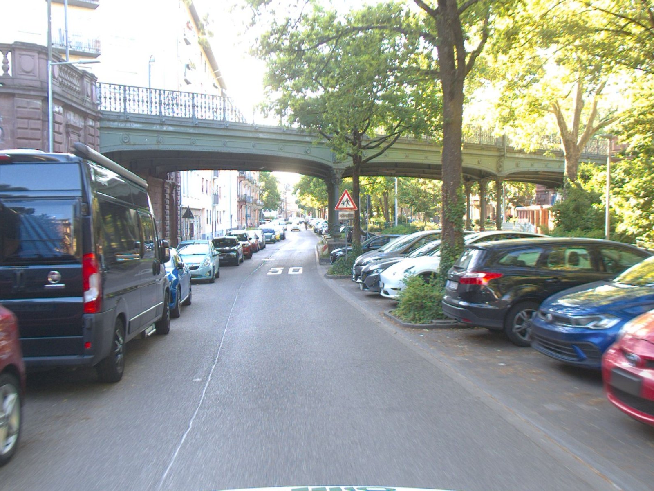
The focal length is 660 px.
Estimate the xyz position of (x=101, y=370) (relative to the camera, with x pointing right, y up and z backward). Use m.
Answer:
(-2.47, -1.30, -7.18)

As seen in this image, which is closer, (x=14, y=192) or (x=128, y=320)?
(x=14, y=192)

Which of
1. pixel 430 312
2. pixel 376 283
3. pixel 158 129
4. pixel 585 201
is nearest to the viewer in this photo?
pixel 430 312

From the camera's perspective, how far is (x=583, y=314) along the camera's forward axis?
7.33 m

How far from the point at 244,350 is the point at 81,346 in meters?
3.08

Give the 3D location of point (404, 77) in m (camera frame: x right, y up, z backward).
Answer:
(1.33, 2.75, -11.36)

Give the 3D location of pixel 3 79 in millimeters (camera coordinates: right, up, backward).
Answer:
(-10675, 5211, -21442)

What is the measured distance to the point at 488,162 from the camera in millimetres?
42432

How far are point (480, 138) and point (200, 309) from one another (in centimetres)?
3055

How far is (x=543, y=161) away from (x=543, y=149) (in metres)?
0.76

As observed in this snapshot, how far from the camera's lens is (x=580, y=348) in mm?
7186

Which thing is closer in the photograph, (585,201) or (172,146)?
(172,146)

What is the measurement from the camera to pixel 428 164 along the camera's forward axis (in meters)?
44.1

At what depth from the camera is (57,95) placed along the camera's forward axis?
22608mm

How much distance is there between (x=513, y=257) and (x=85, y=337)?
23.2 feet

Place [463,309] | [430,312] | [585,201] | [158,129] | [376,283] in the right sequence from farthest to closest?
1. [585,201]
2. [158,129]
3. [376,283]
4. [430,312]
5. [463,309]

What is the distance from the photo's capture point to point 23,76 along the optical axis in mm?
21775

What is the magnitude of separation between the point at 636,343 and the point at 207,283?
19.4 meters

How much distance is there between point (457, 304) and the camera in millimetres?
9967

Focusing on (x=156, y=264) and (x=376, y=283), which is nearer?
(x=156, y=264)

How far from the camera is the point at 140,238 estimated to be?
356 inches

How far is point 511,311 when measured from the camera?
955 cm

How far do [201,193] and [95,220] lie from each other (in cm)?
5243
